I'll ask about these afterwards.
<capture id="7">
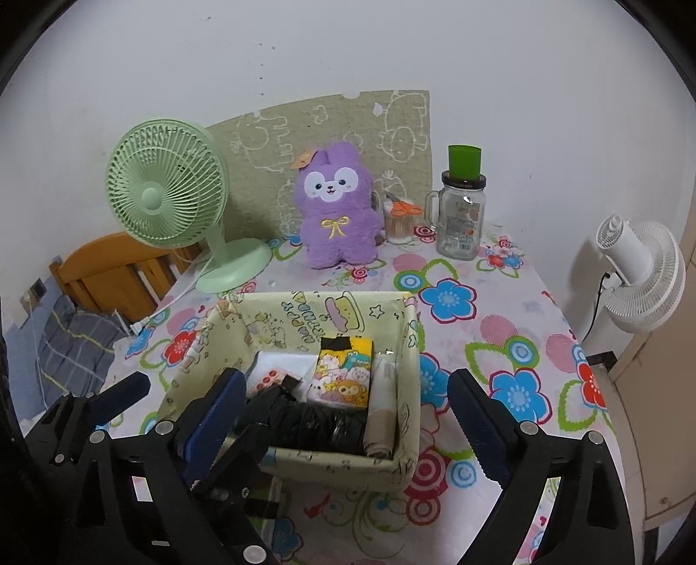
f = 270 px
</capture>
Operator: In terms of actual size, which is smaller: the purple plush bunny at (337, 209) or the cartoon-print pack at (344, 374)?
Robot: cartoon-print pack
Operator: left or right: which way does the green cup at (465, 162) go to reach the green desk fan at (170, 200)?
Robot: left
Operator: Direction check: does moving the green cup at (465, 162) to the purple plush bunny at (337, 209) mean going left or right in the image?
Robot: left
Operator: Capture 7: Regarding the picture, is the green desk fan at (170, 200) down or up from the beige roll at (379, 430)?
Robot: up
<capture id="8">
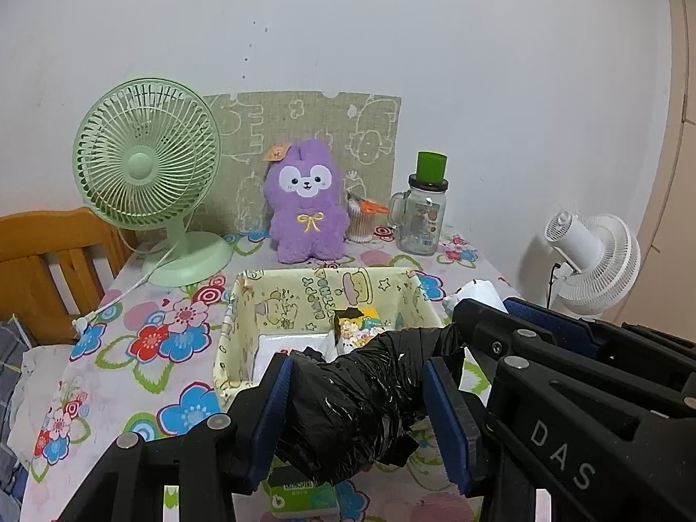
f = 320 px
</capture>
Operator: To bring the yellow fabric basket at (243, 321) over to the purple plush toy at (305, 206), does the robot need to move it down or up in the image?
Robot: up
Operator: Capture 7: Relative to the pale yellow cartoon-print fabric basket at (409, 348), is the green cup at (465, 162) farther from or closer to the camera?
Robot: farther
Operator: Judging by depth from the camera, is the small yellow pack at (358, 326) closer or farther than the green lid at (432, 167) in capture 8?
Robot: closer
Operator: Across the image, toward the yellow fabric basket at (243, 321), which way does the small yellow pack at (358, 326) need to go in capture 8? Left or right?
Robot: left
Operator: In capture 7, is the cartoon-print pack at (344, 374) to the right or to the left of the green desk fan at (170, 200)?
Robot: right
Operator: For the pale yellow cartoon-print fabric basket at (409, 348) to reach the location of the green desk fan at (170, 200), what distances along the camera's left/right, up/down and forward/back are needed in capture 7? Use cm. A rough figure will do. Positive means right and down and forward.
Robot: [-29, -17, 11]
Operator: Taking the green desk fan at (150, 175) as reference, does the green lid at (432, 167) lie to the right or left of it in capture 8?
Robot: right
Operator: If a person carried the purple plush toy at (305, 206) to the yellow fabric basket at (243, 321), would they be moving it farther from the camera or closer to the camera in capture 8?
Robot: closer
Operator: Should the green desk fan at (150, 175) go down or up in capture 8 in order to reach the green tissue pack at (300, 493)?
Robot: down
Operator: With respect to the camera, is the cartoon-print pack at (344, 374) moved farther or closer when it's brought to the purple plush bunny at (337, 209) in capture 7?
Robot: farther
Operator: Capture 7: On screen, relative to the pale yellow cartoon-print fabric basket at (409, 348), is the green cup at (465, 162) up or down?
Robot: up
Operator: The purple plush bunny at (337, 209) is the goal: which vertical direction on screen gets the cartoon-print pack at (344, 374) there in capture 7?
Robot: up
